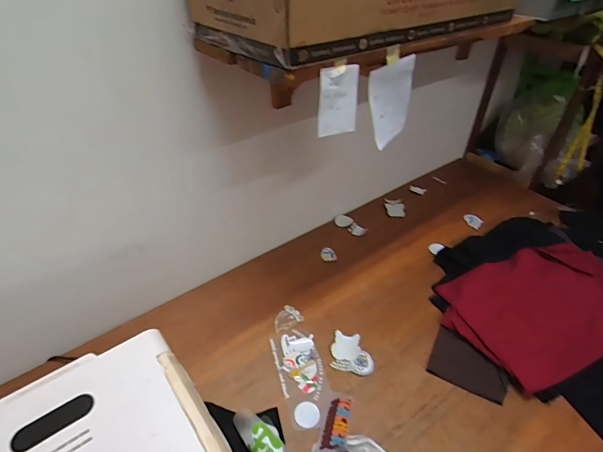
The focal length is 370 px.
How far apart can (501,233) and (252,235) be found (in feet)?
2.740

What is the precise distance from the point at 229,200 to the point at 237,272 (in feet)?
0.728

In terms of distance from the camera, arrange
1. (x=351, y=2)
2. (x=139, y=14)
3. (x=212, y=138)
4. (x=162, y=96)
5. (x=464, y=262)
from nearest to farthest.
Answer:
1. (x=351, y=2)
2. (x=139, y=14)
3. (x=162, y=96)
4. (x=212, y=138)
5. (x=464, y=262)

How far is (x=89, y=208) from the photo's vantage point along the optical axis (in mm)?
908

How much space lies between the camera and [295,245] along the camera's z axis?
1195 mm

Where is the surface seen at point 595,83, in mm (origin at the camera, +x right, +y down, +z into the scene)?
(985, -479, 1238)

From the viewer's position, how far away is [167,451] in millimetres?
576

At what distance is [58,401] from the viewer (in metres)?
0.633

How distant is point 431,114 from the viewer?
5.456 feet

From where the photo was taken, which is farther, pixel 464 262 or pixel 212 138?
pixel 464 262

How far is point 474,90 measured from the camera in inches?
59.10

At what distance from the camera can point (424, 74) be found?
61.90 inches

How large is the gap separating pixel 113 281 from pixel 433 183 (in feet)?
3.900

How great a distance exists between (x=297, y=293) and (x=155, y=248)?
41.2 centimetres

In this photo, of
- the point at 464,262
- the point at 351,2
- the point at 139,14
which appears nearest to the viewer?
the point at 351,2

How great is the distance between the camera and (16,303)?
2.862 feet

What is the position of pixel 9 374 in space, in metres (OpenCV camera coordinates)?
(-0.707, 0.359, 0.890)

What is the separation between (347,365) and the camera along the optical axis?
0.884 m

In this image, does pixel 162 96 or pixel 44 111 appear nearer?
pixel 44 111

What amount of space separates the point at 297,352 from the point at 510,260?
67.7 cm

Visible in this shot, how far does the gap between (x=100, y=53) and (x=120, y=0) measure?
110 mm

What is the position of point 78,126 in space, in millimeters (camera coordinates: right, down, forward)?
(-501, -223, 826)

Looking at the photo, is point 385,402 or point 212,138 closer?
point 385,402
